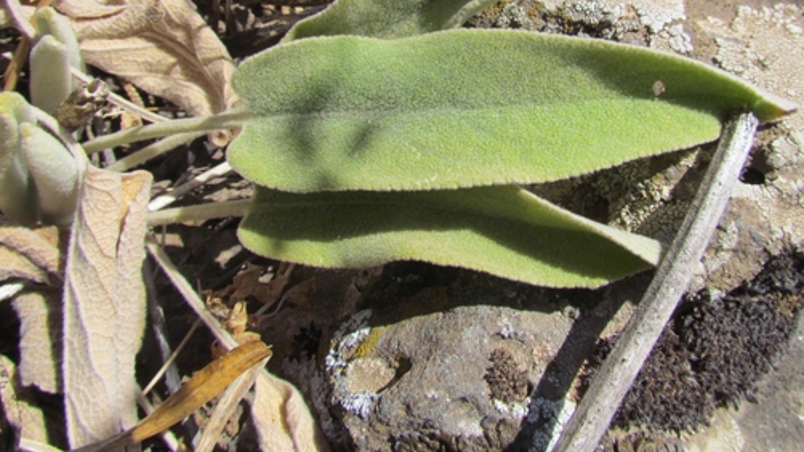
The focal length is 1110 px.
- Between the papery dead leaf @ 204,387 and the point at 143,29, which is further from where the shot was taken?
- the point at 143,29
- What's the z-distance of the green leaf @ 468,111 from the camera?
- 14.4 cm
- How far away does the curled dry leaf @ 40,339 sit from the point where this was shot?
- 14.8 cm
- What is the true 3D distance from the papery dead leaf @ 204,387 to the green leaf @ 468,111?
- 4.9 cm
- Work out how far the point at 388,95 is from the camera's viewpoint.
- 14.8 cm
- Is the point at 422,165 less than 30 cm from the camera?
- yes
